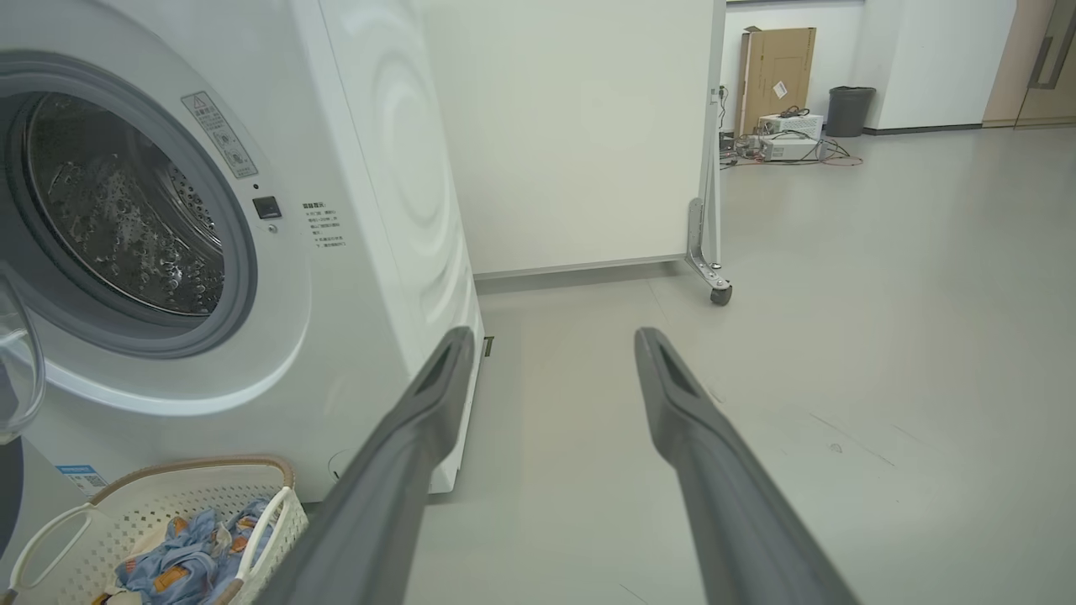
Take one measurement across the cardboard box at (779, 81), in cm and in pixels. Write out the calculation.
True size: about 46.3 cm
Opposite edges: (739, 78), (808, 84)
Size in pixels = sqrt((808 - 739)^2 + (84 - 78)^2) = 69 px
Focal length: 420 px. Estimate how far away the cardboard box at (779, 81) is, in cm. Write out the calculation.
Distance from the camera = focal length * true size / size in pixels = 420 * 46.3 / 69 = 281.8 cm
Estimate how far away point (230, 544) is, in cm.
52.4
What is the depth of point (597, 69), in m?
0.888
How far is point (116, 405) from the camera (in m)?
0.501
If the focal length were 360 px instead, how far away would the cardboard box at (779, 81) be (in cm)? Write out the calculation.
Distance from the camera = focal length * true size / size in pixels = 360 * 46.3 / 69 = 241.6 cm
